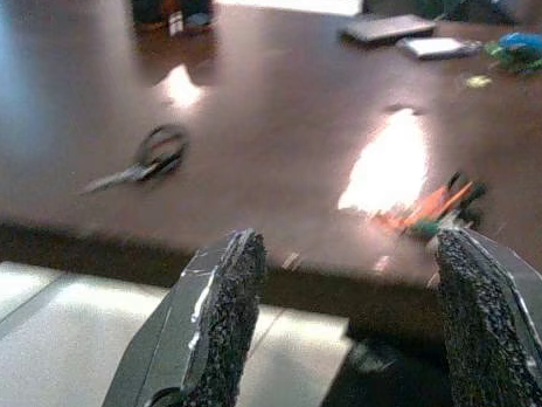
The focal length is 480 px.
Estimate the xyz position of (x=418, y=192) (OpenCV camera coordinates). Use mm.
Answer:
(120, -9, 389)

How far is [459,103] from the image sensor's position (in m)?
0.543

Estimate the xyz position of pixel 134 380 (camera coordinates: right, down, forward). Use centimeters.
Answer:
(-1.9, 2.5, 7.0)

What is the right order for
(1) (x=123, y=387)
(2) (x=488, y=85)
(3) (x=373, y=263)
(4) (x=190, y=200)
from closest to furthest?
(1) (x=123, y=387), (3) (x=373, y=263), (4) (x=190, y=200), (2) (x=488, y=85)

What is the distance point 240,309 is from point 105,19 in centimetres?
81.0

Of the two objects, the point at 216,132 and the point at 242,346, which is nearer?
the point at 242,346

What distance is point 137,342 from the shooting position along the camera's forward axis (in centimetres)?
7.7

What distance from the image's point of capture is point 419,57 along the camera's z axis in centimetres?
66.8

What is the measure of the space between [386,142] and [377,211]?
118 millimetres

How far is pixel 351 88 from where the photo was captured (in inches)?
22.56

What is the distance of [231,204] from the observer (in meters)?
0.375

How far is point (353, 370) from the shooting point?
1.020 meters

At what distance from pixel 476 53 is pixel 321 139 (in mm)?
380

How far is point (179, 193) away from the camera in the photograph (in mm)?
386

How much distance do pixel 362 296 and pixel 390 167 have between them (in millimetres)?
147

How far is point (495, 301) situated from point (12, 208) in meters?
0.368

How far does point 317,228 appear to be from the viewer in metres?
0.351

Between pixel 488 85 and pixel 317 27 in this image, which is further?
pixel 317 27

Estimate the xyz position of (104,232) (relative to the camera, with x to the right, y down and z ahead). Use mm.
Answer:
(-117, 20, 347)

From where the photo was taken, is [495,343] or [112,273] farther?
[112,273]

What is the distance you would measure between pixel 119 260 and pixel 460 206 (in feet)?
0.842

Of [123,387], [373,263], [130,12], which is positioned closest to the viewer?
[123,387]

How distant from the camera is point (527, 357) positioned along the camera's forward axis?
0.225ft
